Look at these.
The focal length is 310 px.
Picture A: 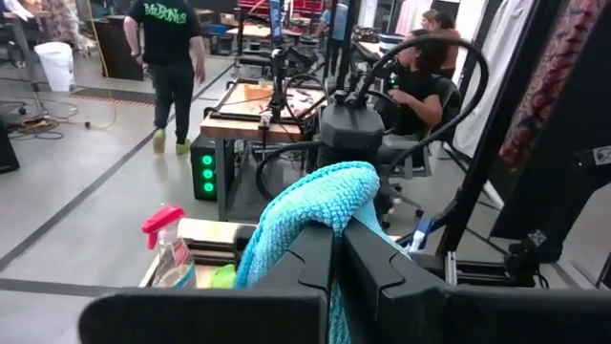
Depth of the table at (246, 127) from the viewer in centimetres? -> 175
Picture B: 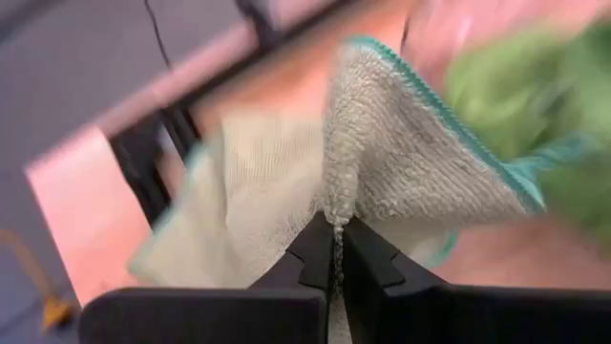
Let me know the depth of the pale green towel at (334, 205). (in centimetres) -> 10
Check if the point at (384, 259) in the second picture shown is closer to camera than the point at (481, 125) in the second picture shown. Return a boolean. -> True
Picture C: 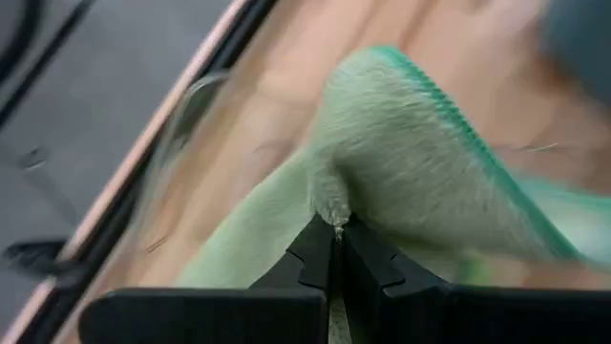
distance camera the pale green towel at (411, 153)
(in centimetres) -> 11
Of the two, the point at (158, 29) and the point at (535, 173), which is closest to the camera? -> point at (535, 173)
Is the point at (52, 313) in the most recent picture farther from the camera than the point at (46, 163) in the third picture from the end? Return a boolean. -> False
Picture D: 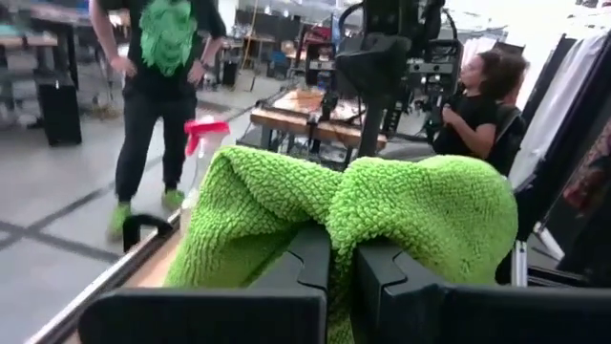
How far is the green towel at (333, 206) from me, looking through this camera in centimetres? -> 9
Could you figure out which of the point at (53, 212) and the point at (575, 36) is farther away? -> point at (575, 36)
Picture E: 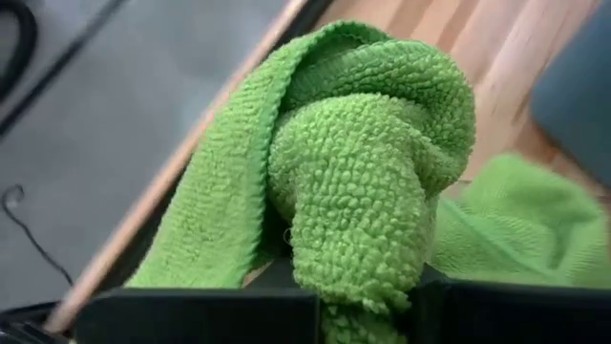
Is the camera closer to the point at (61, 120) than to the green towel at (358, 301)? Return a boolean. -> False
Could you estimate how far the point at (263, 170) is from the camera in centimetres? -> 8
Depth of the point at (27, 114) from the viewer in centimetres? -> 134
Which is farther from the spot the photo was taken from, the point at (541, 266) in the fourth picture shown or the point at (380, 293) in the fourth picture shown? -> point at (541, 266) in the fourth picture shown
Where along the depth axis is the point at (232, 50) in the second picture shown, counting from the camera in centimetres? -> 30
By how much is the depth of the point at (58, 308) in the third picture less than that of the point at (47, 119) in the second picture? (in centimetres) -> 106
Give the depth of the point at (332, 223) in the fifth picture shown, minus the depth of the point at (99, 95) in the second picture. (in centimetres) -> -126
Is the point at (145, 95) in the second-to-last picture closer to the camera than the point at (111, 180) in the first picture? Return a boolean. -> True
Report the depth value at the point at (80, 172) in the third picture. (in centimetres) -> 127
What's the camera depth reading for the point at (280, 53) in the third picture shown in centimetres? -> 31
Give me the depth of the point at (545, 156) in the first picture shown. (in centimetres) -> 212
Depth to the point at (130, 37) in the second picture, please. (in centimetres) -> 133
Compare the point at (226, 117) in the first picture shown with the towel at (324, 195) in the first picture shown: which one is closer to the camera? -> towel at (324, 195) in the first picture shown
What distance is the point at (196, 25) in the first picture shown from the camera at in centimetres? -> 269
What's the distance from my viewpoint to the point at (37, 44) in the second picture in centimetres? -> 140
